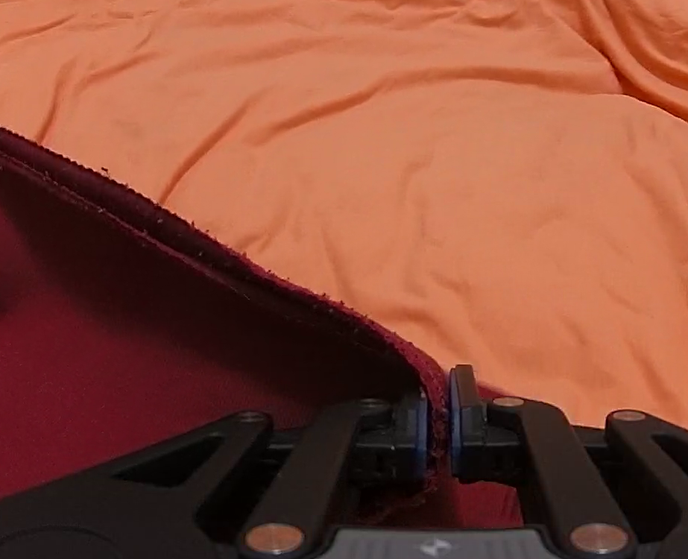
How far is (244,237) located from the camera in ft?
1.069

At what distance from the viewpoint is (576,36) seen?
2.161ft

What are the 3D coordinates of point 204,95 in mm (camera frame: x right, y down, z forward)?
(-130, -162, 471)

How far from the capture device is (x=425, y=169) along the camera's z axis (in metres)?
0.400

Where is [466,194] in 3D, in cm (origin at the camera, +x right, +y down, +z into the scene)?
(8.5, -6.0, 37.7)

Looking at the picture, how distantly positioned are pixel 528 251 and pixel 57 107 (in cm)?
42.4

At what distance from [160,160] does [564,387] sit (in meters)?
0.314

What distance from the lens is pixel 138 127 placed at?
0.429 metres

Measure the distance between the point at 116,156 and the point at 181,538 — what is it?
39.4cm

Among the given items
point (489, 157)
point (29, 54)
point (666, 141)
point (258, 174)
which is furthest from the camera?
point (29, 54)

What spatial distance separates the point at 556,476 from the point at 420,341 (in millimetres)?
201

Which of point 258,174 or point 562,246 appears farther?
point 258,174

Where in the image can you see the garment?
[21,323]

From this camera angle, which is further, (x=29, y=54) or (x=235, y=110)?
(x=29, y=54)

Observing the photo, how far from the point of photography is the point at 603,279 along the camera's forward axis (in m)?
0.320

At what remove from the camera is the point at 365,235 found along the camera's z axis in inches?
13.22

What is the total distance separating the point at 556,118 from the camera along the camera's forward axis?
1.662ft

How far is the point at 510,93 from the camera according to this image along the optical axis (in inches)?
21.37
